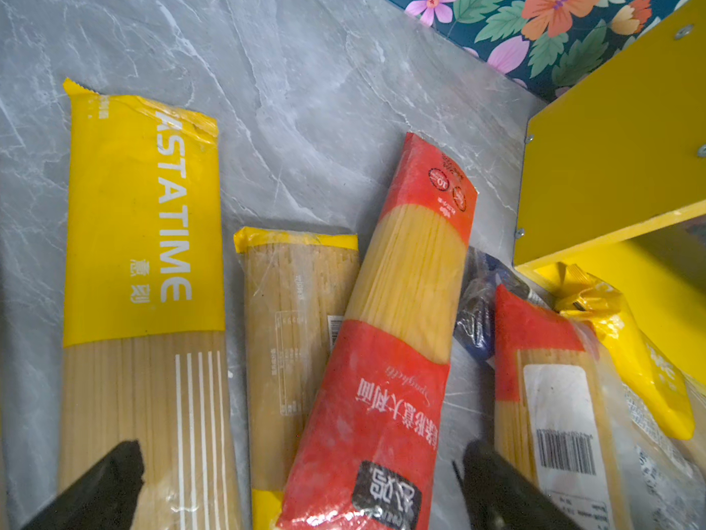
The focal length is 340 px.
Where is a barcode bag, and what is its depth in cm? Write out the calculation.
Location: (555, 372)
Opposite edges: (495, 433), (622, 421)
Apparent size = √((622 - 495)² + (433 - 421)²) = 128 px
Physical size ≈ 8.1 cm
Distance from the camera = focal length × physical size / apparent size = 340 × 8.1 / 128 = 21.5 cm
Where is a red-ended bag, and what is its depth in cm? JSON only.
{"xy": [360, 482], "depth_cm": 16.1}
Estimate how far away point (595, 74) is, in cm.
34.4
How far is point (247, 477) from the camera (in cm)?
19.5
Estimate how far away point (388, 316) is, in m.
0.205
